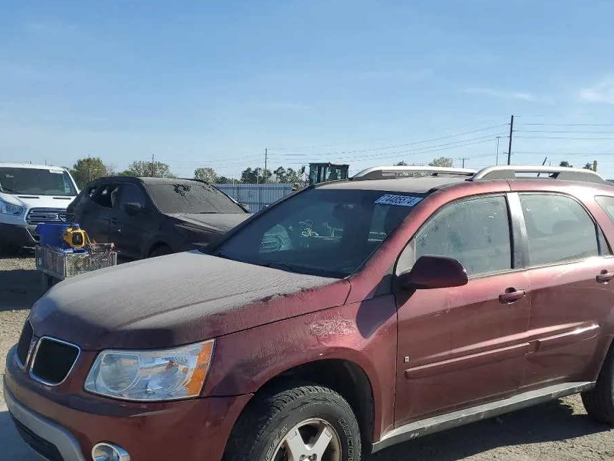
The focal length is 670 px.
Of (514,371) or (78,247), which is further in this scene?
(78,247)

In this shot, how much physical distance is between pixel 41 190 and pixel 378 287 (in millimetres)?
13175

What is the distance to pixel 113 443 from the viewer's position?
9.47ft

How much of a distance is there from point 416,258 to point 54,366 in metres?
1.94

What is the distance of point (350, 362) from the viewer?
3.34m

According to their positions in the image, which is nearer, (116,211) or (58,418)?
(58,418)

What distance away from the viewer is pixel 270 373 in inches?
120

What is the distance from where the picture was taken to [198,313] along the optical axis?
308 centimetres

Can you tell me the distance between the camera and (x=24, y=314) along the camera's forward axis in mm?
8378

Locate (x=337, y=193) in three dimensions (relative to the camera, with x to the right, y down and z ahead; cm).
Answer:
(21, -25, 459)

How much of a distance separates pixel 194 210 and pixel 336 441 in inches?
292

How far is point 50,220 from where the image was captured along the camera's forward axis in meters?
14.2

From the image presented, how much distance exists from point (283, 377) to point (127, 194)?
8.01 m

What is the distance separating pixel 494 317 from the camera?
3957 mm

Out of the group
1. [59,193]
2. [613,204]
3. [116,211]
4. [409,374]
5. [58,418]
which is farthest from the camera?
[59,193]

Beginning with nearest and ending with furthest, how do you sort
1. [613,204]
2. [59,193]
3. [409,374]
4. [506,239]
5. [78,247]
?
[409,374] < [506,239] < [613,204] < [78,247] < [59,193]

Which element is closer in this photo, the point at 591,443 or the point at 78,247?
the point at 591,443

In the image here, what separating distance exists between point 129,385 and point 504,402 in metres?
2.35

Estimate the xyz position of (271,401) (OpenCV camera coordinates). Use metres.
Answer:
(-0.16, 0.77, 3.05)

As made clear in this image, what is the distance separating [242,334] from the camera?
10.0 ft

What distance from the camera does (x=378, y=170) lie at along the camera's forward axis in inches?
199

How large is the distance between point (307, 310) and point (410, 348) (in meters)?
0.68

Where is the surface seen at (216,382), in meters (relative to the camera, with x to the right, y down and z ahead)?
(-0.39, 0.66, 2.94)
